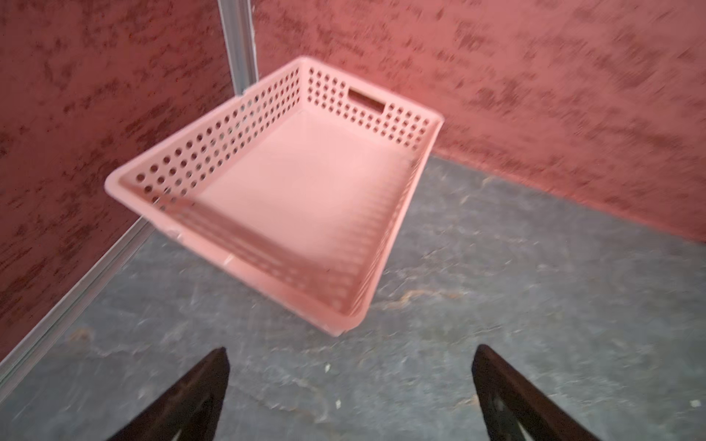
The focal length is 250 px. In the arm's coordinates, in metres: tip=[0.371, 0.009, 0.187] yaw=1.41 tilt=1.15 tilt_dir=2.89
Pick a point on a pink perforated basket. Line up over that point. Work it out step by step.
Pink perforated basket: pixel (280, 184)
Spot straight below the gripper: (311, 403)
Offset right in the picture ≈ -0.065 m
Offset up in the picture ≈ 0.239 m
Picture right, in the arm's axes = (cos(yaw), sin(yaw)) = (cos(1.41), sin(1.41)) = (0.160, 0.987)
Picture up, in the arm's axes = (-sin(yaw), cos(yaw)) = (-0.987, 0.160)
Move = offset right × picture right + offset up × picture up = -0.065 × (0.160, 0.987) + 0.239 × (-0.987, 0.160) = (-0.246, -0.026) m
New position = tip + move = (0.371, 0.009) + (-0.246, -0.026) = (0.125, -0.017) m
Distance to move = √((-0.246)² + (-0.026)²) = 0.247 m
Lined up to begin with (within 0.02 m)? 0.247 ≥ 0.02, so no
